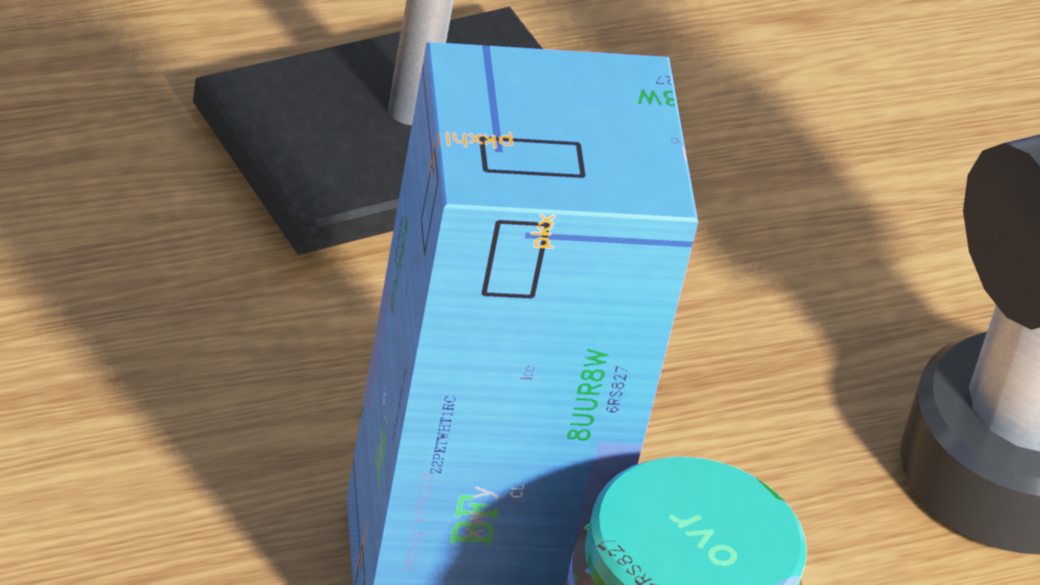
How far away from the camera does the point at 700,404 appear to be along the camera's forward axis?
4.204ft

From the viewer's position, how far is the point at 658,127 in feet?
3.55

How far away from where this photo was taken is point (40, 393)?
4.062 feet

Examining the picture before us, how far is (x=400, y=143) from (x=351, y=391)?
0.11 m

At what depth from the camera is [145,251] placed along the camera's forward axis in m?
1.29

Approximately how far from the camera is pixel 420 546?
3.735ft

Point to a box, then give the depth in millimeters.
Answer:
[518,312], 1075 millimeters

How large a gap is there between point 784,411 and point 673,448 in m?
0.04

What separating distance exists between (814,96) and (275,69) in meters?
0.20

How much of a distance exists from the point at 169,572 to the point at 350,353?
0.391 ft

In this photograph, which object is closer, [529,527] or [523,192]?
[523,192]

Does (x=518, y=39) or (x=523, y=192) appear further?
(x=518, y=39)

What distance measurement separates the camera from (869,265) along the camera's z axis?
4.416 feet

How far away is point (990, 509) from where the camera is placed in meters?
1.24

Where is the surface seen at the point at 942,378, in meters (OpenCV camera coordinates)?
(0.139, 0.028, 1.257)

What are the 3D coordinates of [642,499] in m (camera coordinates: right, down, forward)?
(0.035, 0.059, 1.091)

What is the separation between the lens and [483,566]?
1147 mm

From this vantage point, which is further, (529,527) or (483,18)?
(483,18)
